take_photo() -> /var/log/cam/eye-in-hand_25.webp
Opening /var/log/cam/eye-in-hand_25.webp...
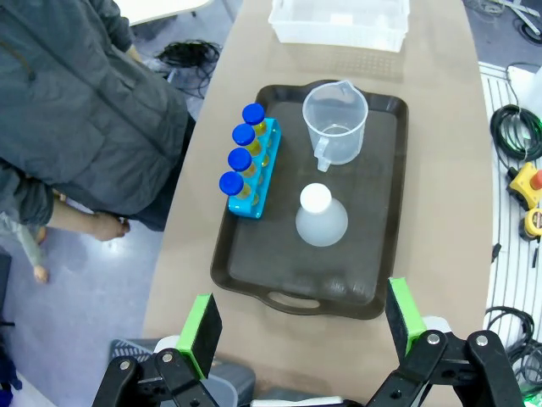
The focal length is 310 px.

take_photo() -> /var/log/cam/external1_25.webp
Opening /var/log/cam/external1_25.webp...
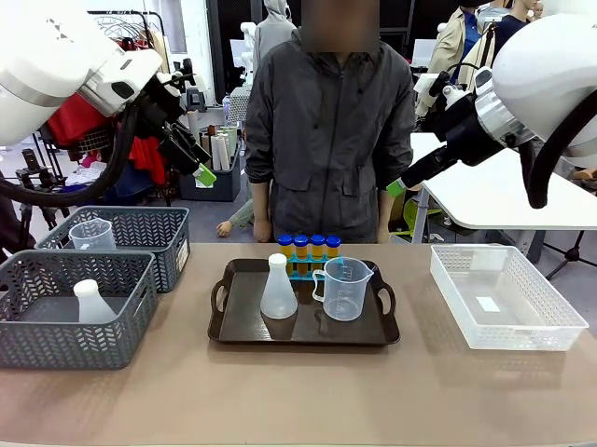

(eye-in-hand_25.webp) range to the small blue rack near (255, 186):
49cm.
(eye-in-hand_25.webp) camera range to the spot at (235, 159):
44cm.
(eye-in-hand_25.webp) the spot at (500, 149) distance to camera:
59cm.
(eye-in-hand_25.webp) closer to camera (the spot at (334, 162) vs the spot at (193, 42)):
The spot at (334, 162).
